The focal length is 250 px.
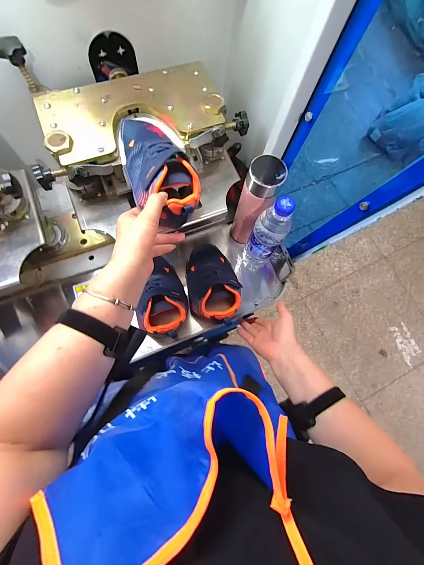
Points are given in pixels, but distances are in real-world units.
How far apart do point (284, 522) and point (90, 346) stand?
232mm

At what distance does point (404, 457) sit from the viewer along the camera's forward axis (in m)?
0.330

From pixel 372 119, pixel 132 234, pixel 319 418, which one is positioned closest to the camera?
pixel 132 234

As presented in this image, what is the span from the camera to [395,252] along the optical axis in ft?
5.261

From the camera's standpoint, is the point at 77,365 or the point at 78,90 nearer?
the point at 77,365

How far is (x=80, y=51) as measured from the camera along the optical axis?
16.14 inches

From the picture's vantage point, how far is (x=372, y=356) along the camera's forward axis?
4.592ft

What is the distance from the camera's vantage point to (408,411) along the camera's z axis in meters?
1.337

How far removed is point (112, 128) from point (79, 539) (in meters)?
0.467

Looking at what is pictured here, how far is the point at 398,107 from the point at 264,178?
2233 millimetres

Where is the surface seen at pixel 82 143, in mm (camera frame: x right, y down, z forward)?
(-196, -210, 382)

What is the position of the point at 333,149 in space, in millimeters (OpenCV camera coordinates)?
(933, -1020, 1943)

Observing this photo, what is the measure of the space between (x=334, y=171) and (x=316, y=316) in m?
1.089

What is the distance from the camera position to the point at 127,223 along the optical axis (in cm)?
33.9

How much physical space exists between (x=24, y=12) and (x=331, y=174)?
6.147ft

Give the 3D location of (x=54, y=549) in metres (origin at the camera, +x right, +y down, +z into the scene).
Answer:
(-0.094, 0.159, 0.151)

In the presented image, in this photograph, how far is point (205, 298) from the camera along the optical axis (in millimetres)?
512

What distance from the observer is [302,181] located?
169.7 centimetres

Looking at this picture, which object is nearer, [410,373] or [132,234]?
[132,234]

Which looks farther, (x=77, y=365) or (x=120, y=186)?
(x=120, y=186)

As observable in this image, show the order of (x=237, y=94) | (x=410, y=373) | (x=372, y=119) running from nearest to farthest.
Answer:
1. (x=237, y=94)
2. (x=410, y=373)
3. (x=372, y=119)

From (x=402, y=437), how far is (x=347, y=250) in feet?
3.404

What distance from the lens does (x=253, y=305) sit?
1.921 feet
